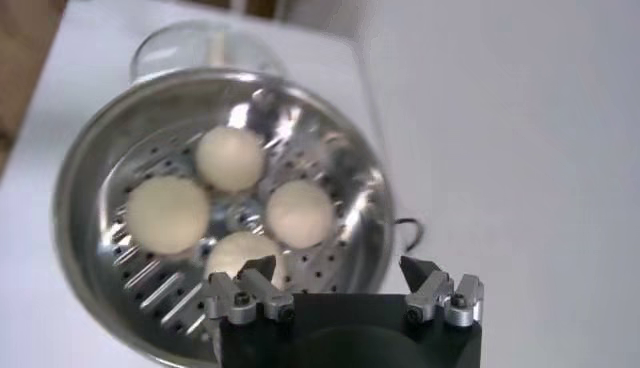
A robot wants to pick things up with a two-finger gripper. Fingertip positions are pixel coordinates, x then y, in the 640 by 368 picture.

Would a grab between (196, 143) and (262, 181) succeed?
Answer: Yes

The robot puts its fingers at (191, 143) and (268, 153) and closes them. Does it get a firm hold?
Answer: Yes

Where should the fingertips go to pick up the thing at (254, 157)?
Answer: [[188, 156], [269, 171]]

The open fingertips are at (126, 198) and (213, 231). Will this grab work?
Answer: Yes

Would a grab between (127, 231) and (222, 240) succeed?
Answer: No

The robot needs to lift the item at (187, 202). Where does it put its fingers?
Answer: [[116, 226], [217, 210]]

